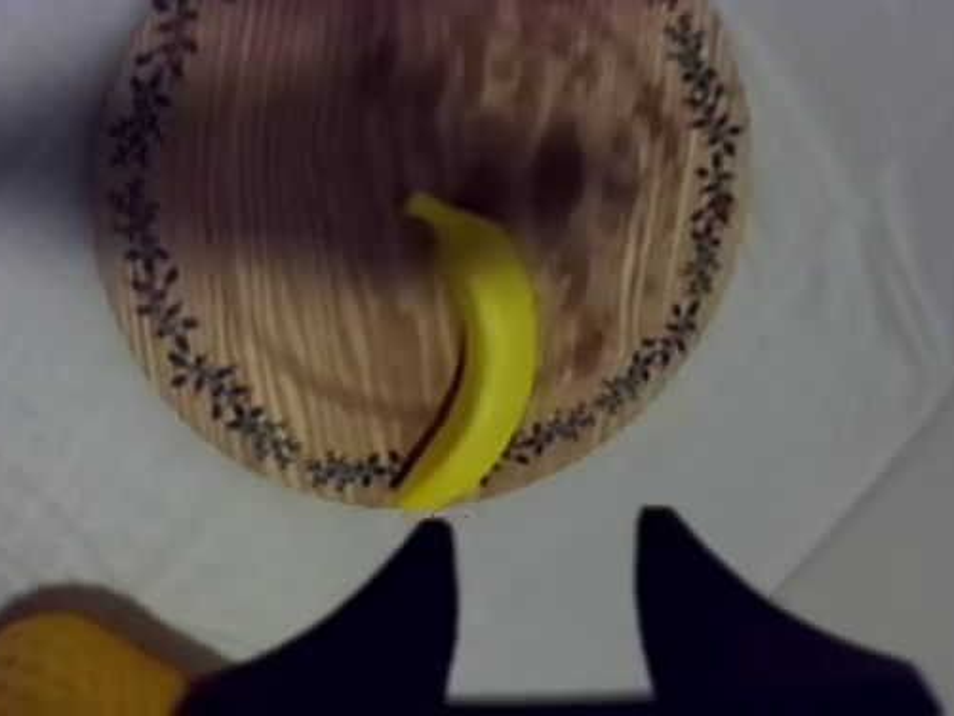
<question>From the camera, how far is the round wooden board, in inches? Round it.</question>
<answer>about 11 in</answer>
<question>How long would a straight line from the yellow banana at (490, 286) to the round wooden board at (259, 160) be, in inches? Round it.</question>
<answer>about 4 in</answer>
